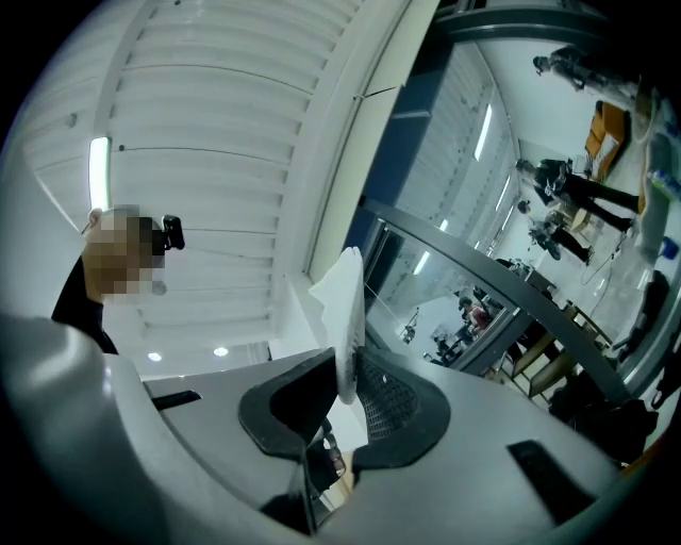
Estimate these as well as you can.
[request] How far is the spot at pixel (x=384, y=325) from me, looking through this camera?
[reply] 104.7 cm.
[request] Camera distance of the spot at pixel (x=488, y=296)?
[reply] 48.8 cm.
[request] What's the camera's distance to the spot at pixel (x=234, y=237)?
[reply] 141.2 cm.
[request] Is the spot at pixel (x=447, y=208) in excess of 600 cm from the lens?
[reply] No.
